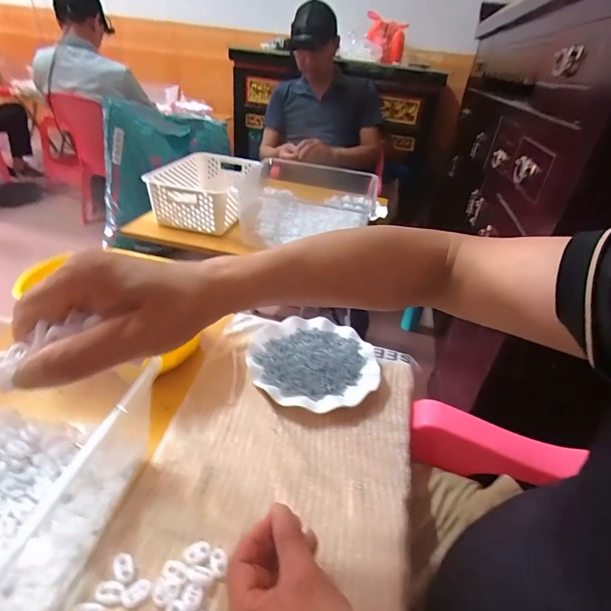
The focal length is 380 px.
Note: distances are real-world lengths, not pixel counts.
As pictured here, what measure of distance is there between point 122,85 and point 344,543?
1.82 metres

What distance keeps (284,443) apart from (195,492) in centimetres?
10.6

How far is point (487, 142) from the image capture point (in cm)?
119.3

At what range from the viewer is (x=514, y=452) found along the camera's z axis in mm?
492

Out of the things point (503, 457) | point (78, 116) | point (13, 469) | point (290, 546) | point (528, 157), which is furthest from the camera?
point (78, 116)

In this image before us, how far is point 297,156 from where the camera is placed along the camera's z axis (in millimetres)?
1372

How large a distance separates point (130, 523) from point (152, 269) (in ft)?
0.89

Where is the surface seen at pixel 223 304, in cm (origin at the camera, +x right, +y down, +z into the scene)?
(-5.8, -0.1, 26.8)

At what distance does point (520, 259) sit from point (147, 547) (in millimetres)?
411

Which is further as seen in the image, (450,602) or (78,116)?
(78,116)

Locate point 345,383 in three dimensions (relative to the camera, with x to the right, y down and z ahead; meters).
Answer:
(0.056, 0.107, 0.529)

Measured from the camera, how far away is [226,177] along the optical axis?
1.11 meters

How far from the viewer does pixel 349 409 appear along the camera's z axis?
1.629 ft

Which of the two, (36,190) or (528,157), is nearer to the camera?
(528,157)

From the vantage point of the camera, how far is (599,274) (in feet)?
0.85

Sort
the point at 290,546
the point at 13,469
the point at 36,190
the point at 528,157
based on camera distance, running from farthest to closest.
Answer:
the point at 36,190, the point at 528,157, the point at 13,469, the point at 290,546

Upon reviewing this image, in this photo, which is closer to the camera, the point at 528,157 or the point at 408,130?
the point at 528,157

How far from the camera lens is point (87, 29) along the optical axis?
4.910 ft

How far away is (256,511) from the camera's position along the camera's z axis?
38.5cm

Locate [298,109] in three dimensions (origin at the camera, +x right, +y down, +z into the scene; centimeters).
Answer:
(-2.9, -83.7, 159.1)

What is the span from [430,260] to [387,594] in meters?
0.29

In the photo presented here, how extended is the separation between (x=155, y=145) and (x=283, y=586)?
1569 millimetres

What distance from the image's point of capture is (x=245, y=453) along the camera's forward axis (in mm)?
433
